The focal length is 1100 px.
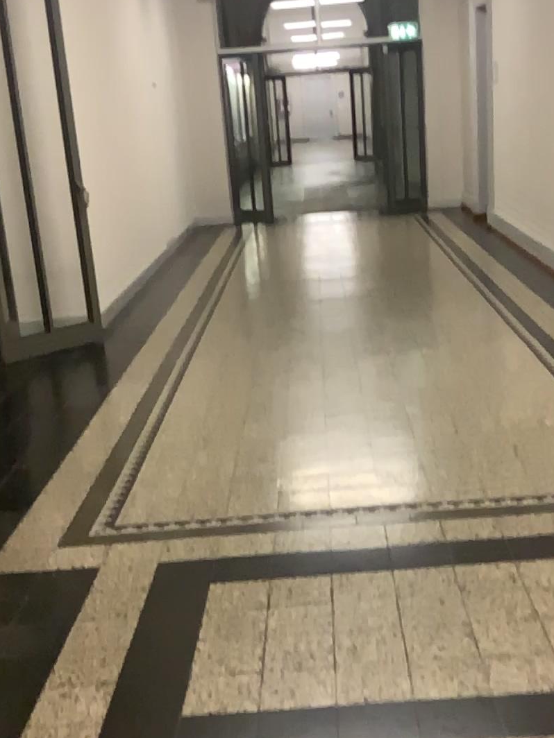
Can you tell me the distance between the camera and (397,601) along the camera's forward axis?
3.43 m

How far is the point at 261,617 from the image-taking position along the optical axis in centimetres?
339

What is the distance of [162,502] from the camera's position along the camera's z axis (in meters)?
4.49

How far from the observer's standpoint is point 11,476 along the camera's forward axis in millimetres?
4915

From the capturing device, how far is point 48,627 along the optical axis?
3461mm

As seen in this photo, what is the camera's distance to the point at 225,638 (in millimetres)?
3269

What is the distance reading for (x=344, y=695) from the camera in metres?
2.90

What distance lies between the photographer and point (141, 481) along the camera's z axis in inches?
187
